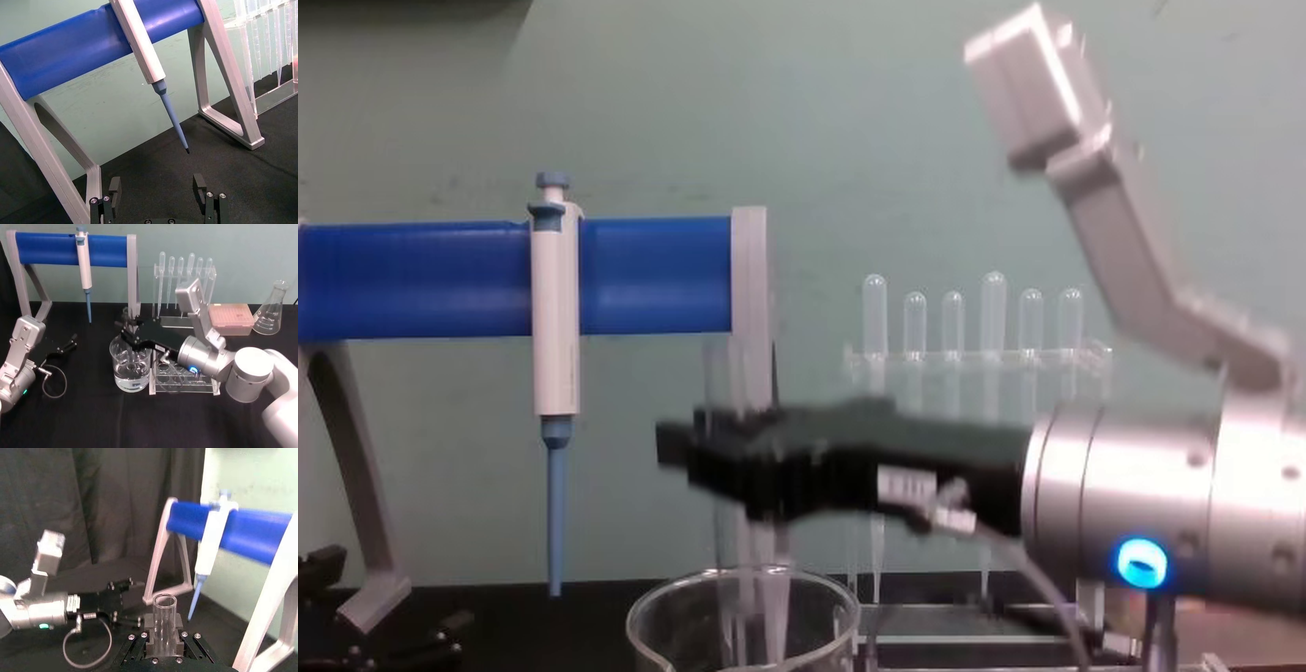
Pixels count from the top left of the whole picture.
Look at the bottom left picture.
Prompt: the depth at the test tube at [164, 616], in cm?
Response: 13.3 centimetres

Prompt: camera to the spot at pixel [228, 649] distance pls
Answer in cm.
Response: 38.2 centimetres

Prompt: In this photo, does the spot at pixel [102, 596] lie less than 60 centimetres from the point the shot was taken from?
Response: yep

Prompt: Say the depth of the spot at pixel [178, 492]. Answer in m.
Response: 0.773 metres

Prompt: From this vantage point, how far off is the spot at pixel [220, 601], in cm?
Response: 91.0 centimetres

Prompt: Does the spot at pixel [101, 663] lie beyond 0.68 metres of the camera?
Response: nope

